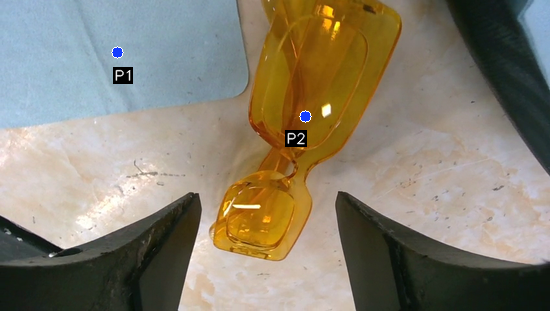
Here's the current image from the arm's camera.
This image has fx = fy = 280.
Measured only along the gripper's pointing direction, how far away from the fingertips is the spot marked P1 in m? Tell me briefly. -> Still 0.030 metres.
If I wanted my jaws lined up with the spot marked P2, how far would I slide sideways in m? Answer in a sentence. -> My estimate is 0.016 metres right.
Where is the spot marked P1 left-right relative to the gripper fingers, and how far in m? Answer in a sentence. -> I'd say 0.063 metres left.
